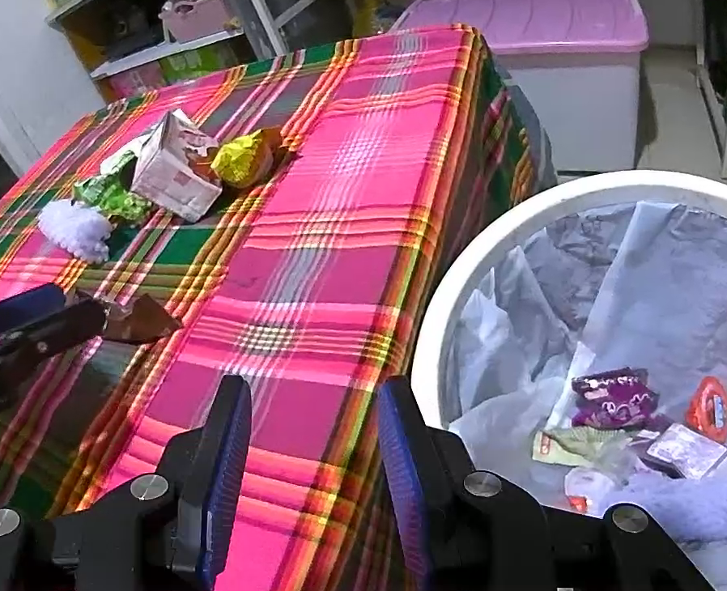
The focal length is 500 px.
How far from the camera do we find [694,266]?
262 mm

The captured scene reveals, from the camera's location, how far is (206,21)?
3.367ft

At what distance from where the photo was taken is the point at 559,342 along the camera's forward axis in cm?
33.7

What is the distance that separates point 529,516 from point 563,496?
0.255m

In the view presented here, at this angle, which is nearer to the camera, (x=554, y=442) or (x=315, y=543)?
(x=315, y=543)

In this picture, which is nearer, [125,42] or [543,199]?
[543,199]

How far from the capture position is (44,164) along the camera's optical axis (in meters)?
0.563

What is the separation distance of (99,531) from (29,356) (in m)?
0.143

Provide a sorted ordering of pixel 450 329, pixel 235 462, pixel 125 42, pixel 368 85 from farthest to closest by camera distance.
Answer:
pixel 125 42, pixel 368 85, pixel 450 329, pixel 235 462

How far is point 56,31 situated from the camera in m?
1.173

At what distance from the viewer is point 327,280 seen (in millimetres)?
244

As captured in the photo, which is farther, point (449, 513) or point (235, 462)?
point (235, 462)

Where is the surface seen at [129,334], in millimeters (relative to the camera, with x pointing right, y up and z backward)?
(-126, -22, -248)

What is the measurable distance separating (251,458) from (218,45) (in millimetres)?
1248

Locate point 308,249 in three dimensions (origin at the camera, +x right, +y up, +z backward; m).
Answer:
(-0.029, 0.024, -0.264)

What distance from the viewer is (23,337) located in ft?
0.569

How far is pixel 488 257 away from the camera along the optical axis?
0.257 metres

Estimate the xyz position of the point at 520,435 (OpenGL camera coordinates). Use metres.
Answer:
(0.105, -0.093, -0.309)

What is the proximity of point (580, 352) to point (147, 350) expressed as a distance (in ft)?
0.948

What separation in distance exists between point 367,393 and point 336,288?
0.198 feet

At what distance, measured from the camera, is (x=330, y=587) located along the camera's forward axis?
15.9cm

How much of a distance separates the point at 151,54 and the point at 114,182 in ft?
3.718

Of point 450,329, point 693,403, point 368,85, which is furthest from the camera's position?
point 368,85
